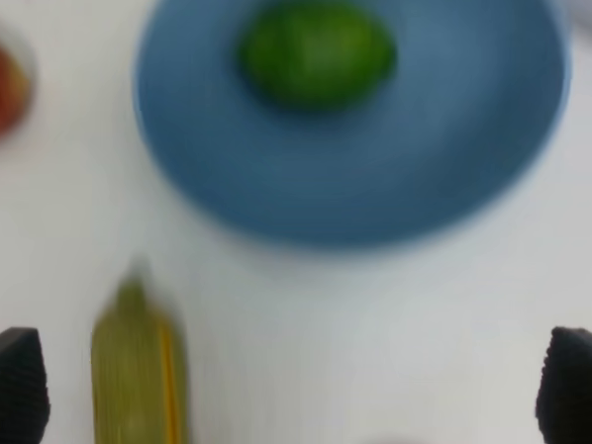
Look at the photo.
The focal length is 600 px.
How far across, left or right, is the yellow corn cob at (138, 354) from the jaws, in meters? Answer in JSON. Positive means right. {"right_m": -0.068}
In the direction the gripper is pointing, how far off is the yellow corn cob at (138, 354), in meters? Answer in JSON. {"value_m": 0.145}
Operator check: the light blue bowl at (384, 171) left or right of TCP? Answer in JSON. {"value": "right"}
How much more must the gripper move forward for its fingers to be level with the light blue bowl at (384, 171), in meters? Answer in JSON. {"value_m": 0.221}
